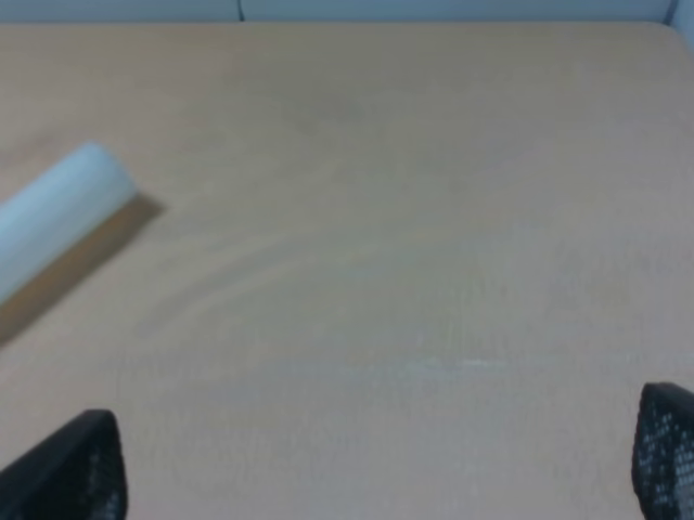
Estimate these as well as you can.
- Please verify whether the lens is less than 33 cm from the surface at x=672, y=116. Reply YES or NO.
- NO.
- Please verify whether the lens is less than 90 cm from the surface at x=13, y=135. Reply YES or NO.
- YES.
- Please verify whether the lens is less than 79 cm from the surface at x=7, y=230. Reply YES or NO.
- YES.
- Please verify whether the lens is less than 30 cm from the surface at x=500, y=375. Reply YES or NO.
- NO.
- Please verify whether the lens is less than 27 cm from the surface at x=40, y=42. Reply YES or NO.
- NO.
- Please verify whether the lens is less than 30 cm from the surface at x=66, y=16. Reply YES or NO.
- NO.
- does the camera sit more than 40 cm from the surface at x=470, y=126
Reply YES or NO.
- YES.
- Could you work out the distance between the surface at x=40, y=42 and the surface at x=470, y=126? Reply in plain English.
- Roughly 41 cm.
